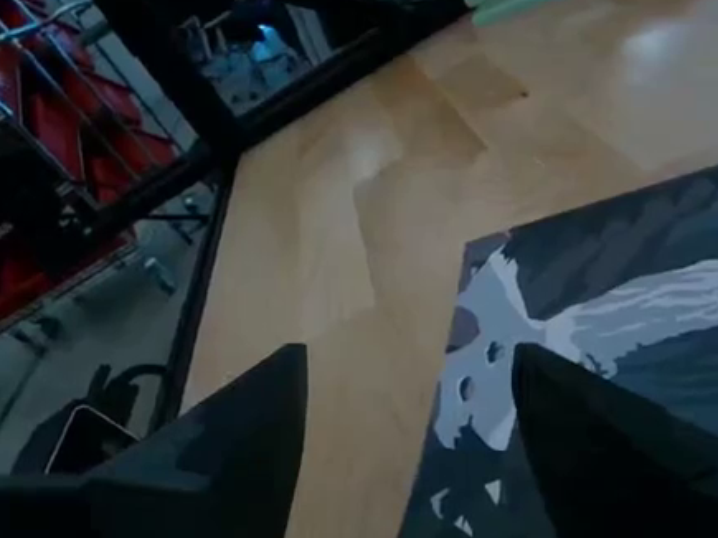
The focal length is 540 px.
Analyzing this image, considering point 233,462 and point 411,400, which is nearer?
point 233,462

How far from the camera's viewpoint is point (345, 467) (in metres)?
0.195

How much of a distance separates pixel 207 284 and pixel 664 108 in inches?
11.66

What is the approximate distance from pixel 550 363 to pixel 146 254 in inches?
107.87

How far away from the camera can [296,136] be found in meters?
0.537

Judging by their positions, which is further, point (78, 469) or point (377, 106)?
point (377, 106)

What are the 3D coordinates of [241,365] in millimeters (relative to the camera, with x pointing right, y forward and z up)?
(-61, 281, -50)

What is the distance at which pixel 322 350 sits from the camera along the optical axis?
10.01 inches

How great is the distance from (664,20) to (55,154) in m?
2.236

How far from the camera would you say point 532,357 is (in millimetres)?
99

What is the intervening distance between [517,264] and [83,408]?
191 millimetres

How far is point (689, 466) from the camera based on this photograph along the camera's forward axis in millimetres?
61

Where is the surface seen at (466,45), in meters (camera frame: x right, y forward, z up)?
(0.093, 0.469, 0.194)

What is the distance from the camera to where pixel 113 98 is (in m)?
2.722

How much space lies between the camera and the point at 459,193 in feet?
0.965

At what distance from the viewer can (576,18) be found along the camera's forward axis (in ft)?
1.262

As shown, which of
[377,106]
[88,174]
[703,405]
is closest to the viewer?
[703,405]

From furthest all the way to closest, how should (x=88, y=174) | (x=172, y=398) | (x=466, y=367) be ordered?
(x=88, y=174)
(x=172, y=398)
(x=466, y=367)

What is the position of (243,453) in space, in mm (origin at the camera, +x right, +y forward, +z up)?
(-14, 64, -22)

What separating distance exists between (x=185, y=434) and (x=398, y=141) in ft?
1.143

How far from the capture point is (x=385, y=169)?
1.214 feet

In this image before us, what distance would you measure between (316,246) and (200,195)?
28.4 cm

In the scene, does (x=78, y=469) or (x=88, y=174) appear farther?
(x=88, y=174)
